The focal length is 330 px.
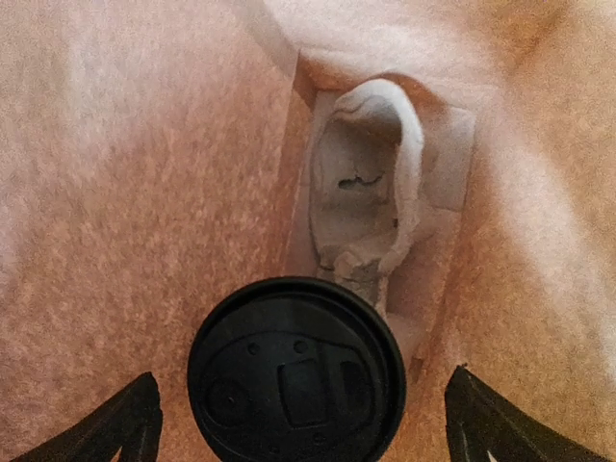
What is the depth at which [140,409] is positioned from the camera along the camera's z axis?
79 millimetres

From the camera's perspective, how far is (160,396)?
96 mm

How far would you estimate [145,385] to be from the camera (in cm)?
8.5

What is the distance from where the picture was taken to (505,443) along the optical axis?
58mm

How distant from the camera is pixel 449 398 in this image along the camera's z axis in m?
0.092

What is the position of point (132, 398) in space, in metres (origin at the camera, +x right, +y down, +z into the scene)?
(-0.047, 0.048, 0.076)

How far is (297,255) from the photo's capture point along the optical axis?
0.223 metres

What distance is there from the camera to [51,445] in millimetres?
49

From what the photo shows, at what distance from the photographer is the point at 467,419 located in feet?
0.256

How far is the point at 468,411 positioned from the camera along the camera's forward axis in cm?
7.8
